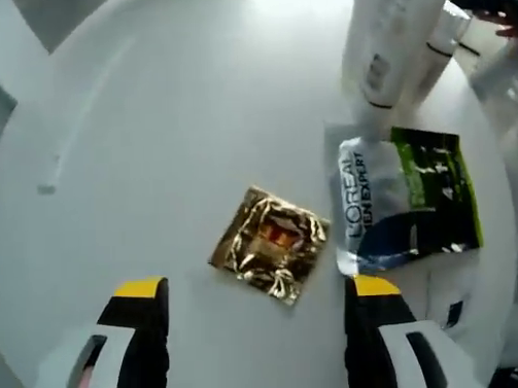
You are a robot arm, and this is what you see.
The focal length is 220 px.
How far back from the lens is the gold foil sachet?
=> 14.2 cm
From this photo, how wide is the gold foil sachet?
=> 6.5 cm
